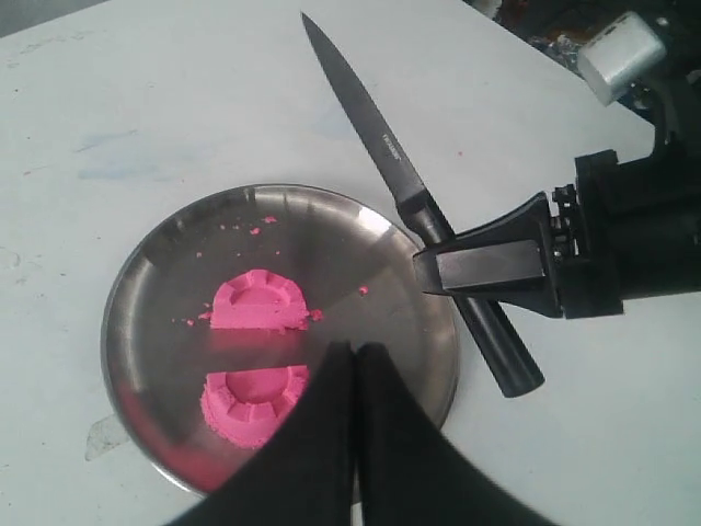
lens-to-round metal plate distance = 18.2 inches
